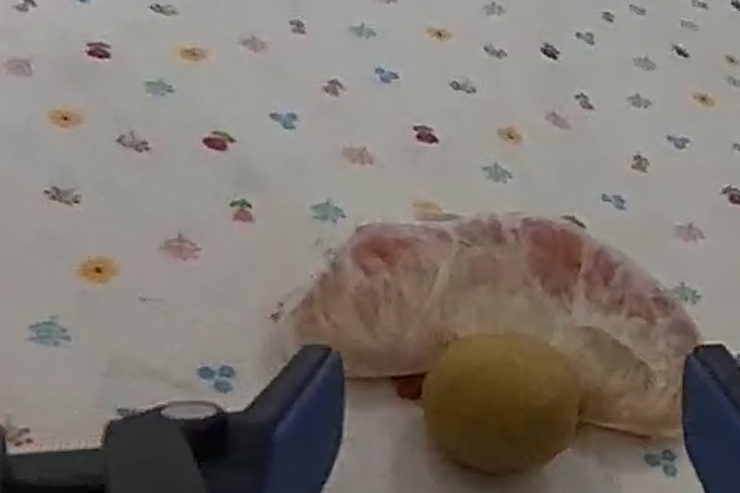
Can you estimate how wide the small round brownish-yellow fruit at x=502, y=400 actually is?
2.8 cm
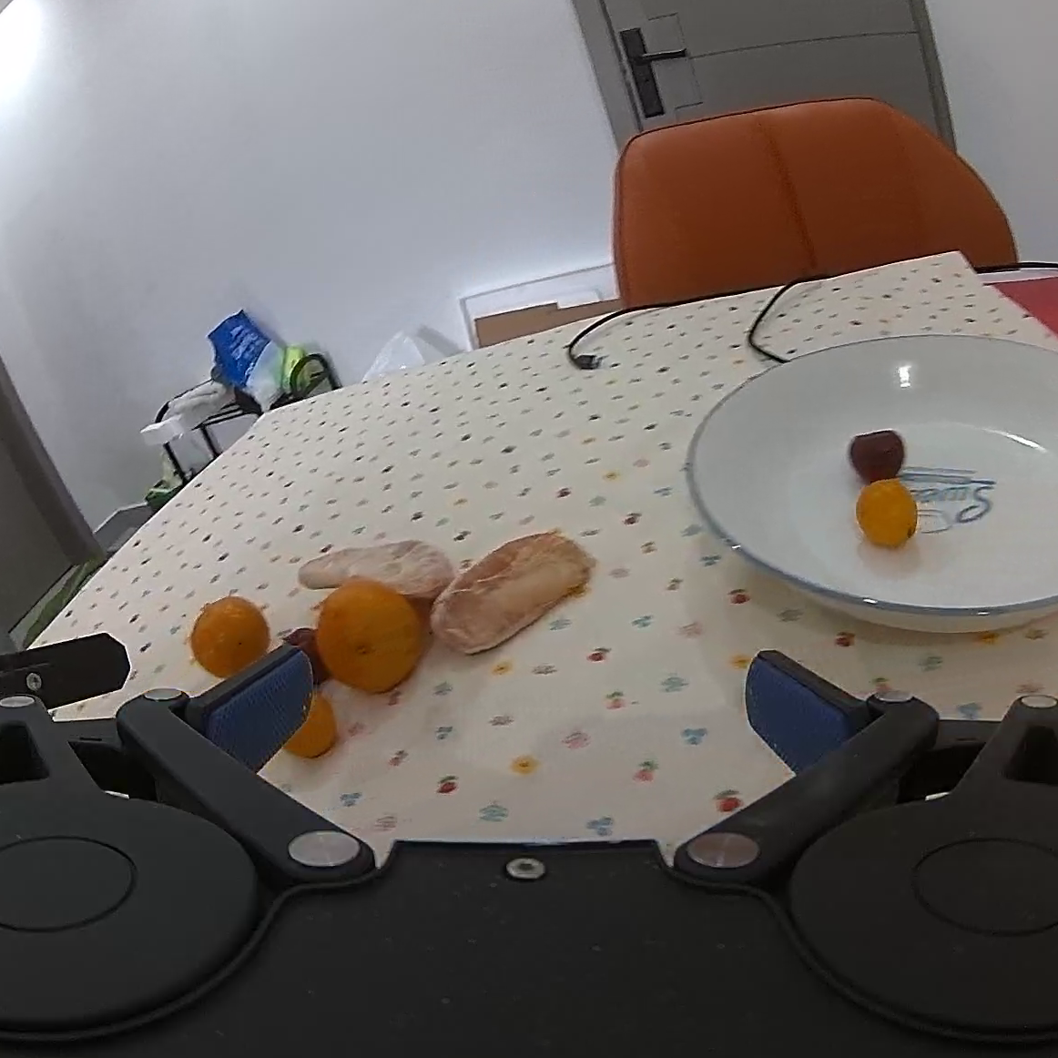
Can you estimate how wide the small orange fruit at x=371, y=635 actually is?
4.3 cm
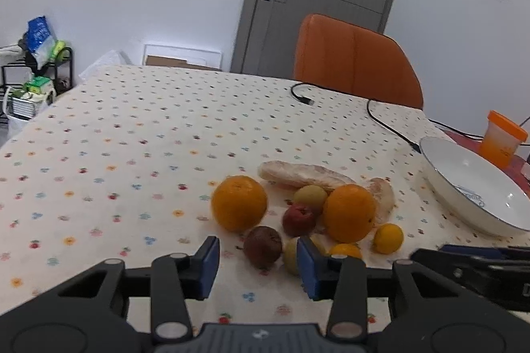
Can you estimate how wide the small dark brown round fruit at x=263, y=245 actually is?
2.4 cm
